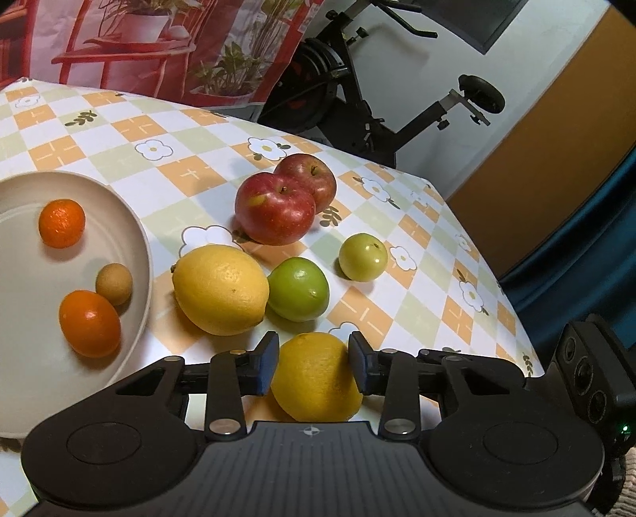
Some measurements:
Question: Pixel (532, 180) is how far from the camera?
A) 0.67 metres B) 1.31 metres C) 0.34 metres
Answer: A

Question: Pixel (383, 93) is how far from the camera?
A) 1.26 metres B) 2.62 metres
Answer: A

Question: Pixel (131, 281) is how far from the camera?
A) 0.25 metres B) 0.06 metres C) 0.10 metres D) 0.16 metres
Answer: D

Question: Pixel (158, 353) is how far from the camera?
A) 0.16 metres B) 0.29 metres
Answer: A

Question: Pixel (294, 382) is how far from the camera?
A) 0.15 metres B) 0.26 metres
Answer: A

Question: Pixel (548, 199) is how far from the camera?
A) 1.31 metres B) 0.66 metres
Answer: B

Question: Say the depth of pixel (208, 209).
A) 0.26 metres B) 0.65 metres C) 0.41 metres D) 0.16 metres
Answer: A

